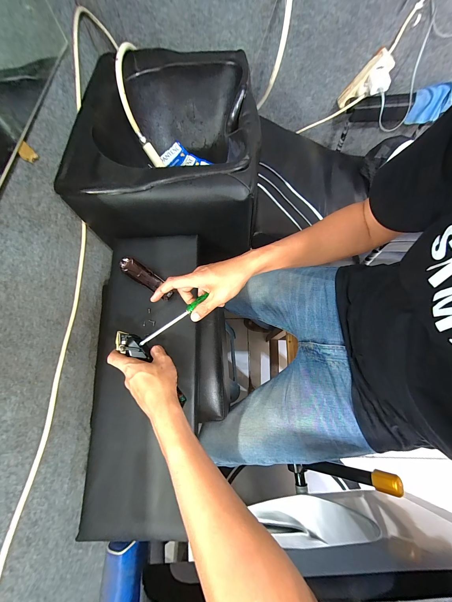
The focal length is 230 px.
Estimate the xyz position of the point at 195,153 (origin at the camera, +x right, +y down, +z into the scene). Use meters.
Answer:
(-0.099, -0.469, 0.717)

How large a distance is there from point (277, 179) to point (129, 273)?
491 millimetres

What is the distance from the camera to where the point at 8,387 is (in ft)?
1.204

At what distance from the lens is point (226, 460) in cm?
51.8

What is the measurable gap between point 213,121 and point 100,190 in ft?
1.477

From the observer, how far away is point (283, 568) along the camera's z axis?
0.211 metres

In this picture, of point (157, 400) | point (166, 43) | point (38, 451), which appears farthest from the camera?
point (166, 43)

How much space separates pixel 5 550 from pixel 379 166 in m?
1.260

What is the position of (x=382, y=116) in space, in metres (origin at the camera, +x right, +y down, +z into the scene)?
(0.509, -0.601, 0.733)

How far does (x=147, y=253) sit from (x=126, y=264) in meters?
0.054

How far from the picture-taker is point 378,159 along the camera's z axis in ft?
2.431

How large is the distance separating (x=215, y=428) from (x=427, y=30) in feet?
3.937

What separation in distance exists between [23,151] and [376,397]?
2.527 feet

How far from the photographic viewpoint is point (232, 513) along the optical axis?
0.232m

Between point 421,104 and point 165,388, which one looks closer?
point 165,388

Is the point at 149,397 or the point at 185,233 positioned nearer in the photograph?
the point at 149,397

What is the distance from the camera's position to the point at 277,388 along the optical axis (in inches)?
20.57

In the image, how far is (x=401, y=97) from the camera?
71.4 cm

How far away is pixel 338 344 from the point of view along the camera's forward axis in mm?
456

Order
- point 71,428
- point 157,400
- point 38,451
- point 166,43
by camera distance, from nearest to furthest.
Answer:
1. point 157,400
2. point 38,451
3. point 71,428
4. point 166,43

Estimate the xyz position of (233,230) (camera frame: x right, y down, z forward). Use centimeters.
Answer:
(1.8, -17.3, 55.0)

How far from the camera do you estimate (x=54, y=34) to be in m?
0.628

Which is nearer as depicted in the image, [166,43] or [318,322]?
[318,322]
